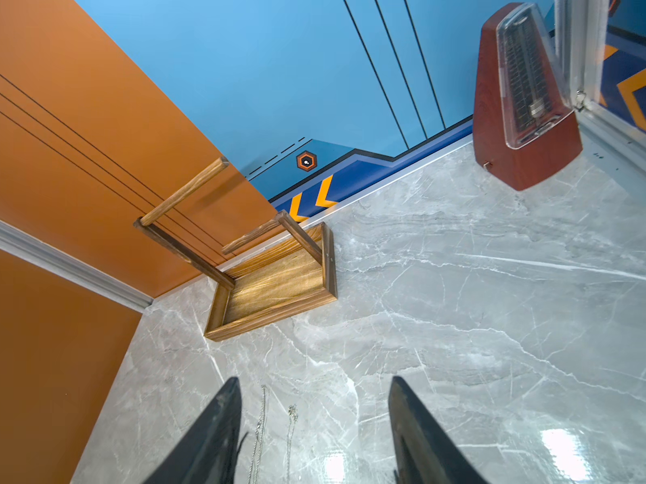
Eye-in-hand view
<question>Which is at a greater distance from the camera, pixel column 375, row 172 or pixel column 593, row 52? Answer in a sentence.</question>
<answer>Pixel column 375, row 172 lies farther out.</answer>
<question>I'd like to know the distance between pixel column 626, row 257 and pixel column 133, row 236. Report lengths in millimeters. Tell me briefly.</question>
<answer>About 929 millimeters, straight-line.</answer>
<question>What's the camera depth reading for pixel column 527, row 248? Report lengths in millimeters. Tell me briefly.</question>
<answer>Maybe 350 millimeters.</answer>
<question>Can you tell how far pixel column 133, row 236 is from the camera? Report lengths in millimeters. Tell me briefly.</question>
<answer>About 716 millimeters from the camera.</answer>
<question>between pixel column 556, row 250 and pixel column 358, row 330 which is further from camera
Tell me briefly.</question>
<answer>Pixel column 358, row 330, I'd say.</answer>
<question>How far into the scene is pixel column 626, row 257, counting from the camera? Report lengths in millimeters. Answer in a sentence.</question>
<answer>It's roughly 294 millimeters from the lens.</answer>
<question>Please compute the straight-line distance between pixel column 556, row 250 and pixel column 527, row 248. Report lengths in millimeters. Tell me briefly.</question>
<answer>About 28 millimeters apart.</answer>
